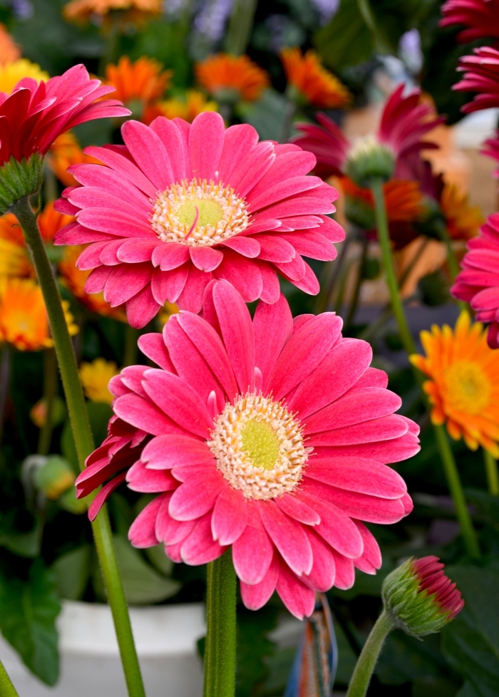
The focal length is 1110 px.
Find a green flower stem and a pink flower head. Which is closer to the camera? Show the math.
Green flower stem: at (419, 378), depth ~ 49.9 cm
Pink flower head: at (259, 448), depth ~ 32.7 cm
Depths: 32.7 < 49.9
Closer to the camera: pink flower head
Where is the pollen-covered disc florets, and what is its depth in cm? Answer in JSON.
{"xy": [259, 447], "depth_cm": 32.7}
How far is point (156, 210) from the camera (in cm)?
35.1
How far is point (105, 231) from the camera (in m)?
0.320
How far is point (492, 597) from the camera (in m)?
0.441
